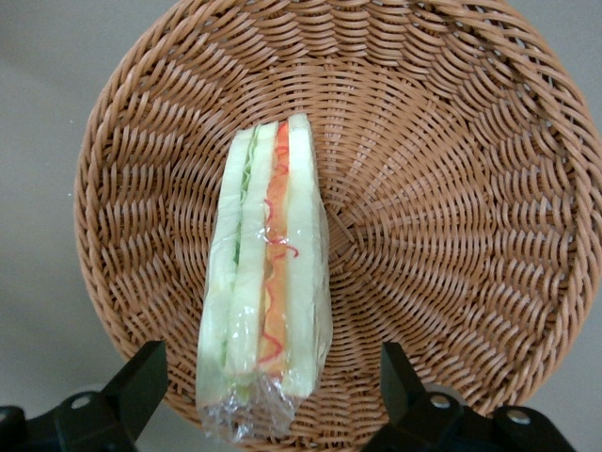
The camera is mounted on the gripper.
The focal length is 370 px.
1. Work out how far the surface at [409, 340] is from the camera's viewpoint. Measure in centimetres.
It's roughly 25.5 centimetres from the lens.
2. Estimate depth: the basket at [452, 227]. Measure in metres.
Close to 0.230 metres.
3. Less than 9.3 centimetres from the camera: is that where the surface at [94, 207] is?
No.
